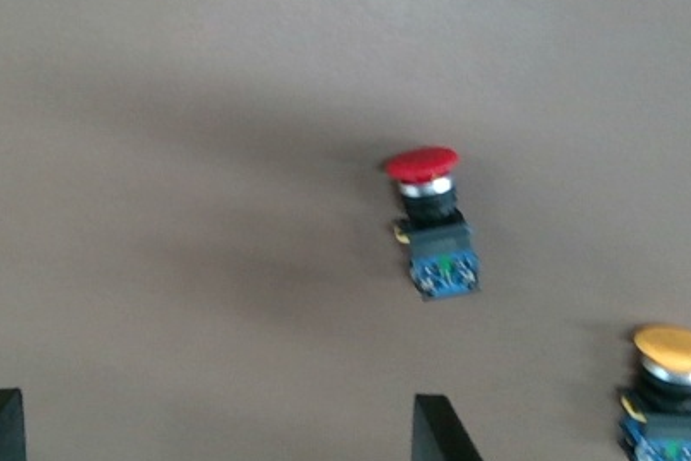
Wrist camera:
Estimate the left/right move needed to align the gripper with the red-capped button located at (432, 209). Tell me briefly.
About 10.0 cm right, I think.
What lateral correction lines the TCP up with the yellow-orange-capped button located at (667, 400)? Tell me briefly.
23.3 cm right, more or less.
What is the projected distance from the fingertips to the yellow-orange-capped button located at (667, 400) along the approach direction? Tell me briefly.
18.7 cm in the pointing direction.
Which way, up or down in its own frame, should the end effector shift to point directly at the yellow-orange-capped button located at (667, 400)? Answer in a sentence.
Shift down.
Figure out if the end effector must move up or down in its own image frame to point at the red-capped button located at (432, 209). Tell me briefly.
Looks like up.
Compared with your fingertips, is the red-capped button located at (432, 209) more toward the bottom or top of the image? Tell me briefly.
The red-capped button located at (432, 209) is nearer the top of the image than the fingertips.
